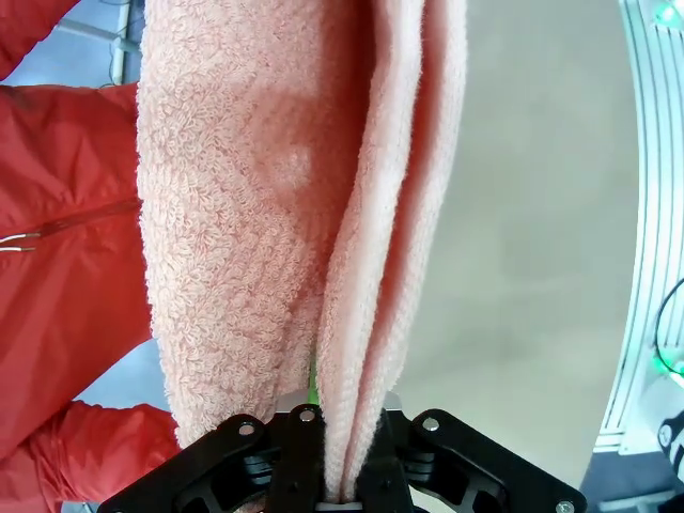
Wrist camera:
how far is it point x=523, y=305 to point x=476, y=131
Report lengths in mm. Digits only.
230
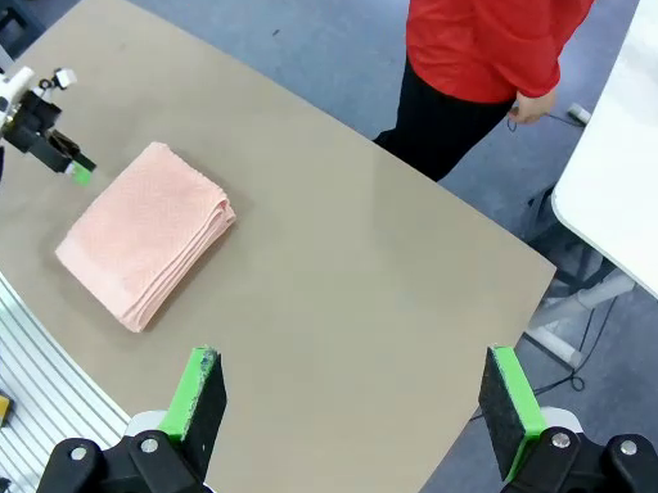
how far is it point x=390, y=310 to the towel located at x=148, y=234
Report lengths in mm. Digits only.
384
